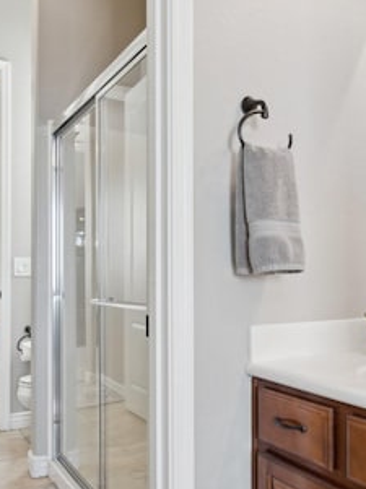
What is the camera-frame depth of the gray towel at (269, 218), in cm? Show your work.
Edge pixels: (269, 146), (269, 275)
Real size across the view ~ 34.6 cm
Size in the image = 275 - 146 = 129 px
Focal length ~ 510 px
Distance = focal length * real size / size in the image = 510 * 34.6 / 129 = 136.8 cm
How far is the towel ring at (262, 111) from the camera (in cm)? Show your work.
Edge pixels: (237, 135), (293, 135)
Real size across the view ~ 15.9 cm
Size in the image = 293 - 237 = 56 px
Distance = focal length * real size / size in the image = 510 * 15.9 / 56 = 144.8 cm
